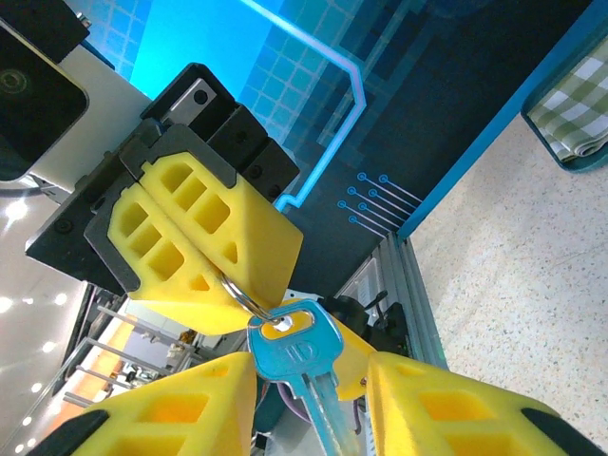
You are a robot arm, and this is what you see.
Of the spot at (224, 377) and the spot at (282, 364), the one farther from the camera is the spot at (282, 364).
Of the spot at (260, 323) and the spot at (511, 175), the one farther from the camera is the spot at (511, 175).
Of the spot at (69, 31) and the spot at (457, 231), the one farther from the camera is the spot at (457, 231).
